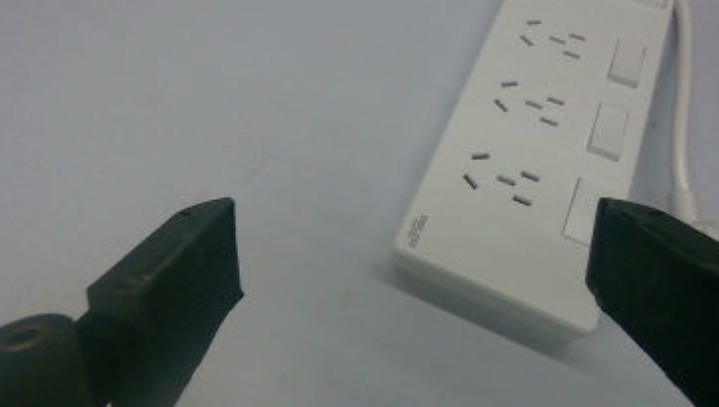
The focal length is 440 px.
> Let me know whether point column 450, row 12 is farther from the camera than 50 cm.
Nope
